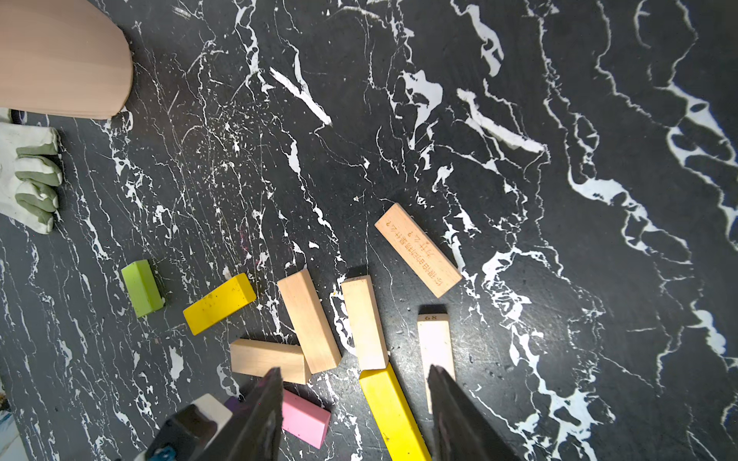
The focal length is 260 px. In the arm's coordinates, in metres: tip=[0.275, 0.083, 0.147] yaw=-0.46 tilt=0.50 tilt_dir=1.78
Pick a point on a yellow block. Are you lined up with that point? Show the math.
Yellow block: at (380, 386)
Where the gripper would land: (410, 283)
Error right in the picture ≈ -0.022 m
Error up in the picture ≈ -0.084 m
Picture right, in the arm's axes = (cos(yaw), sin(yaw)) = (cos(-0.46), sin(-0.46)) = (0.896, -0.444)
Picture up, in the arm's axes = (-sin(yaw), cos(yaw)) = (0.444, 0.896)
Move = error right * picture right + error up * picture up = -0.022 * (0.896, -0.444) + (-0.084) * (0.444, 0.896) = (-0.057, -0.065) m
Target = tip + move = (0.275, 0.083) + (-0.057, -0.065) = (0.218, 0.018) m
Length of the move = sqrt((-0.057)^2 + (-0.065)^2) = 0.086 m
Lined up (within 0.02 m)? 0.086 >= 0.02, so no
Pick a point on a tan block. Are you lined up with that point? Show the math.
Tan block: at (439, 274)
Where the gripper would land: (410, 283)
Error right in the picture ≈ 0.024 m
Error up in the picture ≈ 0.013 m
Picture right, in the arm's axes = (cos(yaw), sin(yaw)) = (cos(-0.46), sin(-0.46)) = (0.896, -0.444)
Picture up, in the arm's axes = (-sin(yaw), cos(yaw)) = (0.444, 0.896)
Move = error right * picture right + error up * picture up = 0.024 * (0.896, -0.444) + 0.013 * (0.444, 0.896) = (0.027, 0.001) m
Target = tip + move = (0.275, 0.083) + (0.027, 0.001) = (0.302, 0.084) m
Length of the move = sqrt(0.027^2 + 0.001^2) = 0.027 m
Lined up (within 0.02 m)? 0.027 >= 0.02, so no
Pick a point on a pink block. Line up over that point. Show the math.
Pink block: at (306, 418)
Where the gripper would land: (410, 283)
Error right in the picture ≈ -0.097 m
Error up in the picture ≈ -0.132 m
Picture right, in the arm's axes = (cos(yaw), sin(yaw)) = (cos(-0.46), sin(-0.46)) = (0.896, -0.444)
Picture up, in the arm's axes = (-sin(yaw), cos(yaw)) = (0.444, 0.896)
Move = error right * picture right + error up * picture up = -0.097 * (0.896, -0.444) + (-0.132) * (0.444, 0.896) = (-0.146, -0.075) m
Target = tip + move = (0.275, 0.083) + (-0.146, -0.075) = (0.129, 0.008) m
Length of the move = sqrt((-0.146)^2 + (-0.075)^2) = 0.164 m
Lined up to begin with (within 0.02 m)? 0.164 >= 0.02, so no
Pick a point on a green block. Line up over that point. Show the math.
Green block: at (147, 301)
Where the gripper would land: (410, 283)
Error right in the picture ≈ -0.308 m
Error up in the picture ≈ -0.044 m
Picture right, in the arm's axes = (cos(yaw), sin(yaw)) = (cos(-0.46), sin(-0.46)) = (0.896, -0.444)
Picture up, in the arm's axes = (-sin(yaw), cos(yaw)) = (0.444, 0.896)
Move = error right * picture right + error up * picture up = -0.308 * (0.896, -0.444) + (-0.044) * (0.444, 0.896) = (-0.296, 0.097) m
Target = tip + move = (0.275, 0.083) + (-0.296, 0.097) = (-0.021, 0.180) m
Length of the move = sqrt((-0.296)^2 + 0.097^2) = 0.311 m
Lined up to begin with (within 0.02 m)? 0.311 >= 0.02, so no
